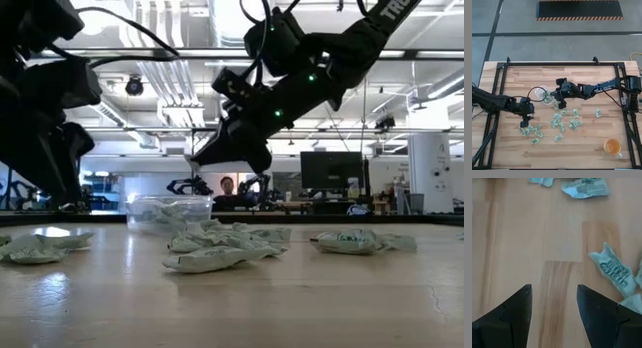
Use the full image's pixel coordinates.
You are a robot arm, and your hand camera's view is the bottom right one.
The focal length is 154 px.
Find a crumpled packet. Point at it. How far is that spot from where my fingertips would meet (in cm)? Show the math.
Where the fingertips would meet: pixel (555, 291), depth ~ 11.0 cm
Crumpled packet: pixel (613, 267), depth ~ 15.3 cm
Forward = object depth - fingertip depth = 15.3 - 11.0 = 4.3 cm
Right of the fingertips ~ 6.2 cm
Down from the fingertips ~ -1.6 cm
Straight-line distance = sqrt(forward**2 + right**2 + down**2) = sqrt(4.3**2 + 6.2**2 + (-1.6)**2) = 7.7 cm
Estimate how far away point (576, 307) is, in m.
0.148
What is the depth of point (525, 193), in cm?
17.4
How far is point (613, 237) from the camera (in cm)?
16.8
